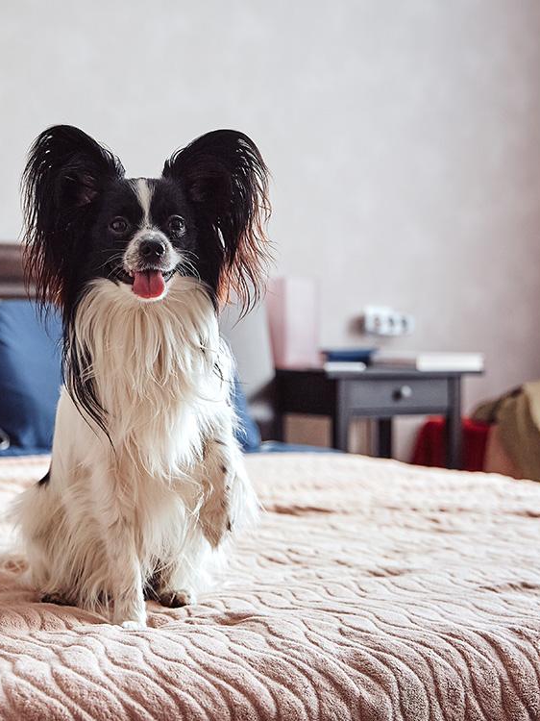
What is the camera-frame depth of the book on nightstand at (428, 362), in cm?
343.2
